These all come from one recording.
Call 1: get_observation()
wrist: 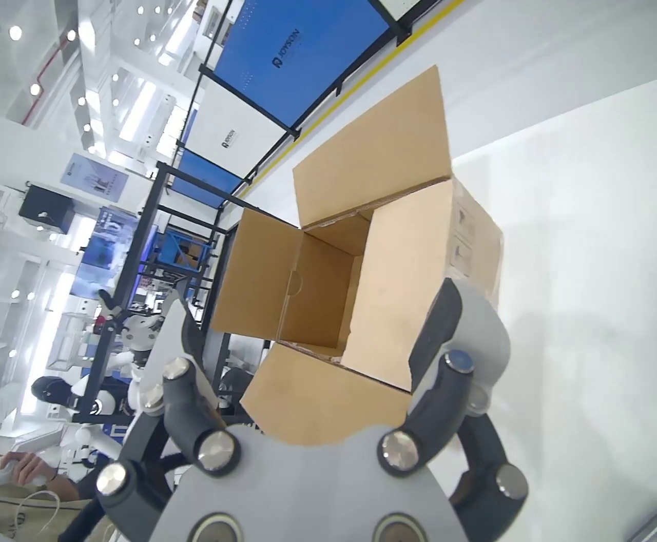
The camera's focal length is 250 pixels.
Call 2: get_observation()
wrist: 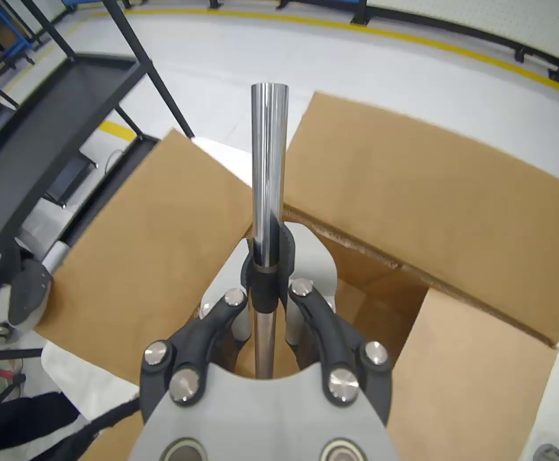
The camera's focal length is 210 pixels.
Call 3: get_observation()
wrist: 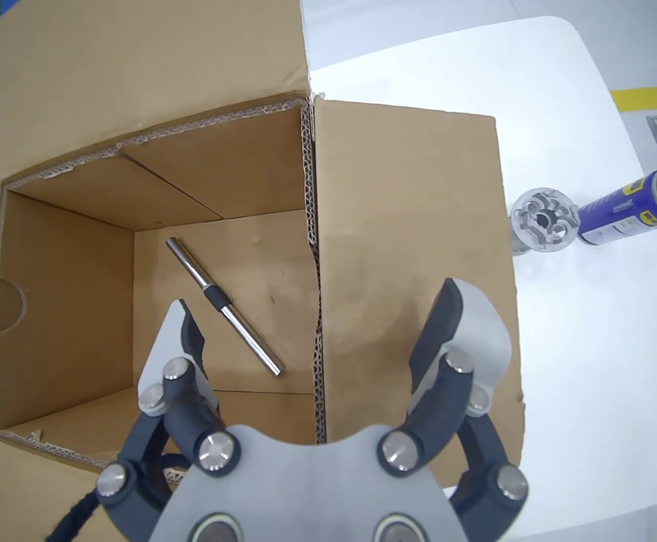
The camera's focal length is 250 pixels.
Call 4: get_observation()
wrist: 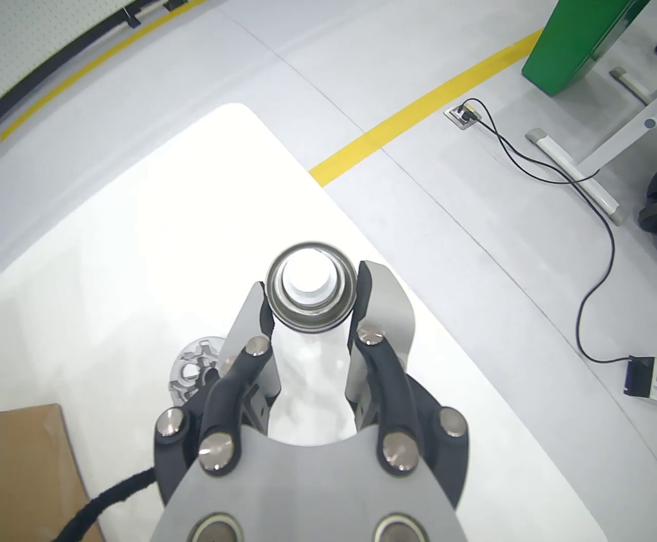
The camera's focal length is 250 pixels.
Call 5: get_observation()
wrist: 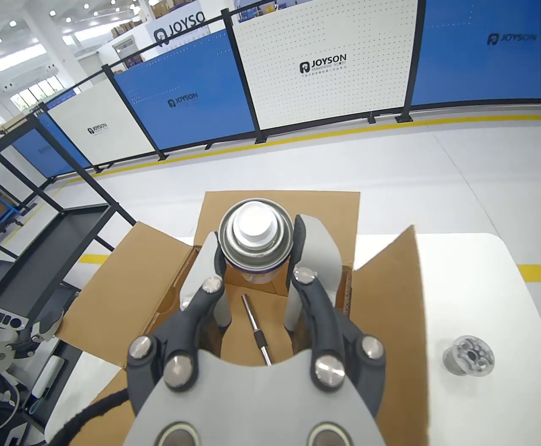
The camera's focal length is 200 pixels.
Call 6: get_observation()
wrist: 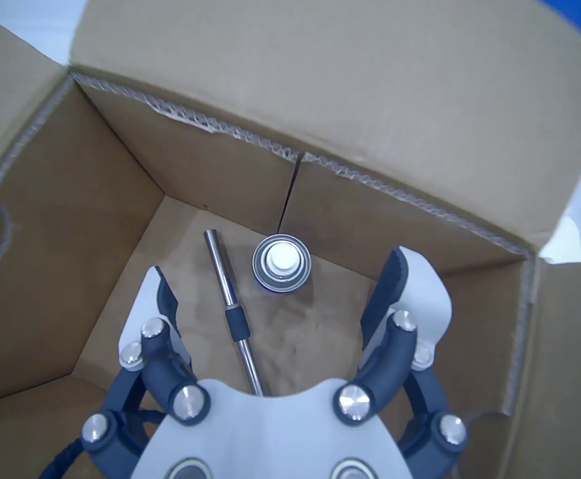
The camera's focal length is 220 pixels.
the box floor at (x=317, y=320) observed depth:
250 millimeters
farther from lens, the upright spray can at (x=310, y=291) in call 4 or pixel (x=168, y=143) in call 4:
pixel (x=168, y=143) in call 4
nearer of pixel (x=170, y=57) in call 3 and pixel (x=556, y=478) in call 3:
pixel (x=170, y=57) in call 3
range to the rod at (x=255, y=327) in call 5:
422 millimeters
